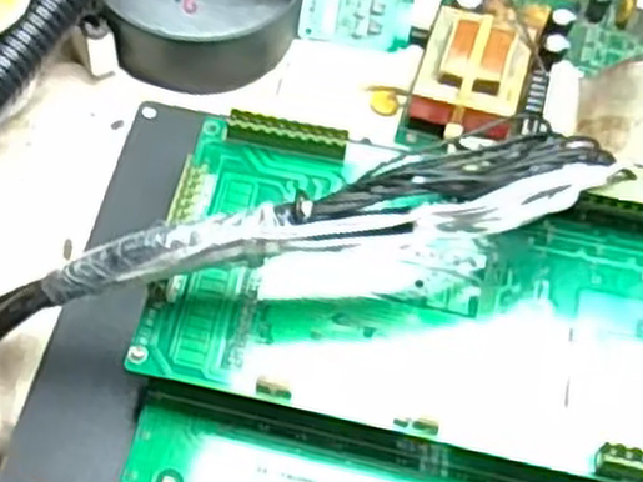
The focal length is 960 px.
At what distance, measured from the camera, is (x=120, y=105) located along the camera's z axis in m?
0.452

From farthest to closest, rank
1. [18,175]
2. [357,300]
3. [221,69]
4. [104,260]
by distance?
[221,69] → [18,175] → [357,300] → [104,260]

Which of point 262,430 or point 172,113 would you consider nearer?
point 262,430

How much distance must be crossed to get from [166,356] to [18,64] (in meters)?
0.149

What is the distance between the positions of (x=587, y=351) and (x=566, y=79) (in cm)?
14.5

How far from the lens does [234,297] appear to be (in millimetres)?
365

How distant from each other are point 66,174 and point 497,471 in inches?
8.74

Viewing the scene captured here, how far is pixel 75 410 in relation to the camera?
14.67 inches

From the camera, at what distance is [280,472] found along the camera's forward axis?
1.173 ft

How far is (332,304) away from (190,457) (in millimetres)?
79

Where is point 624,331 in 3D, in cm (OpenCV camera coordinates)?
(10.9, 3.3, 36.8)

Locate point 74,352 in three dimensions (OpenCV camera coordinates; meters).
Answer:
(-0.102, 0.046, 0.386)

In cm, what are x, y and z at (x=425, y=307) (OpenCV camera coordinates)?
(3.8, 2.5, 36.9)

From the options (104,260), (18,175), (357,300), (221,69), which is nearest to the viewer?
(104,260)

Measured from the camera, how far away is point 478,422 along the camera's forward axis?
0.348 m

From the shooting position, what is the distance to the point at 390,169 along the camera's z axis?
339mm

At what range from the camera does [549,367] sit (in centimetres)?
35.9

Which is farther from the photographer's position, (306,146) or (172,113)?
(172,113)

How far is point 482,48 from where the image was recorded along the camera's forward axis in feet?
1.492

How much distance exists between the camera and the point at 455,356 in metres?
0.360

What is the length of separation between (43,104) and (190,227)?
0.158 m

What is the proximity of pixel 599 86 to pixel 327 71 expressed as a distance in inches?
5.08

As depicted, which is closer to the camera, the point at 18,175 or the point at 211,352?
the point at 211,352
